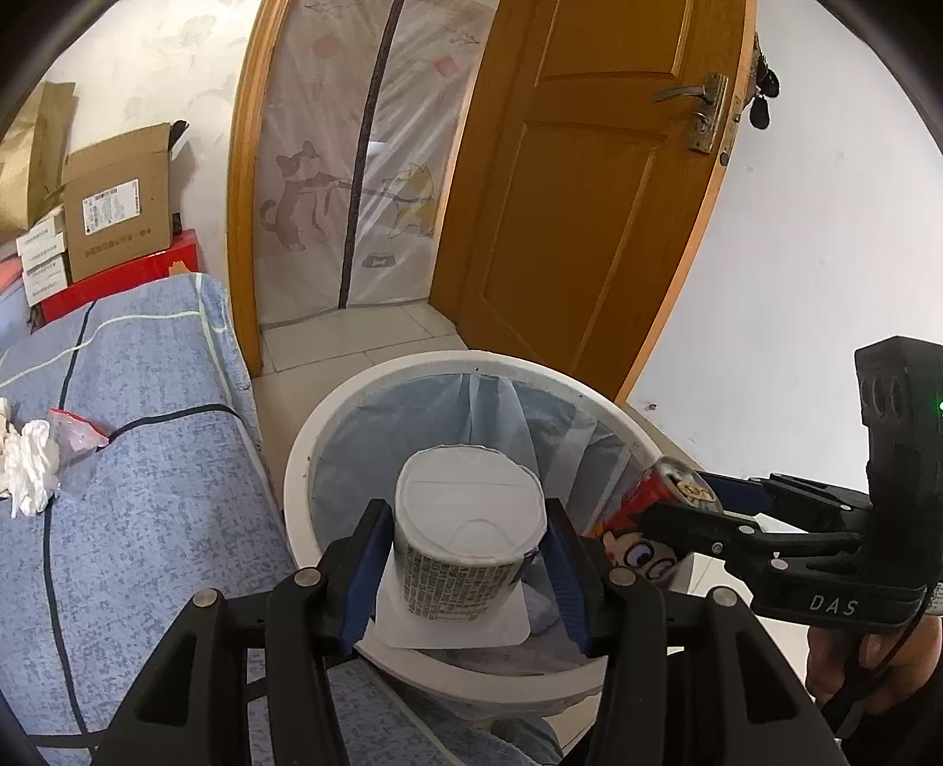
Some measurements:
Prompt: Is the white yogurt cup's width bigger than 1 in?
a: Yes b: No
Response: a

